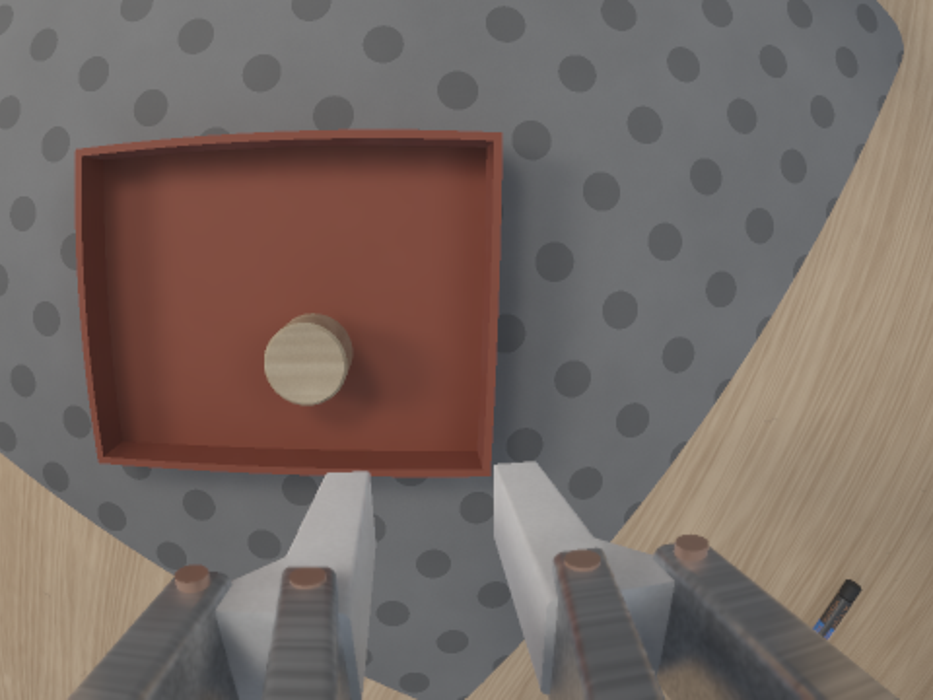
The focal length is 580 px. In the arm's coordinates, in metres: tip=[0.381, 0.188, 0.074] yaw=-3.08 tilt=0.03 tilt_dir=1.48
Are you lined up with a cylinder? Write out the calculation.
Cylinder: at (308, 358)
Going straight down, the gripper lands at: (421, 380)
Gap right in the picture ≈ -0.034 m
Gap up in the picture ≈ 0.014 m
Picture right, in the arm's axes = (cos(yaw), sin(yaw)) = (cos(-3.08), sin(-3.08)) = (-0.998, -0.062)
Picture up, in the arm's axes = (-sin(yaw), cos(yaw)) = (0.062, -0.998)
Move = gap right * picture right + gap up * picture up = -0.034 * (-0.998, -0.062) + 0.014 * (0.062, -0.998) = (0.035, -0.012) m
Target = tip + move = (0.381, 0.188) + (0.035, -0.012) = (0.416, 0.176) m
Distance to move = sqrt(0.035^2 + (-0.012)^2) = 0.037 m
Lined up (within 0.02 m)? 0.037 >= 0.02, so no
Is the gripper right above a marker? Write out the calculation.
Marker: at (838, 609)
Going straight down, the gripper lands at: (421, 380)
Gap right in the picture ≈ 0.207 m
Gap up in the picture ≈ -0.136 m
Picture right, in the arm's axes = (cos(yaw), sin(yaw)) = (cos(-3.08), sin(-3.08)) = (-0.998, -0.062)
Picture up, in the arm's axes = (-sin(yaw), cos(yaw)) = (0.062, -0.998)
Move = gap right * picture right + gap up * picture up = 0.207 * (-0.998, -0.062) + (-0.136) * (0.062, -0.998) = (-0.215, 0.123) m
Target = tip + move = (0.381, 0.188) + (-0.215, 0.123) = (0.166, 0.311) m
Distance to move = sqrt((-0.215)^2 + 0.123^2) = 0.248 m
Lined up (within 0.02 m)? 0.248 >= 0.02, so no
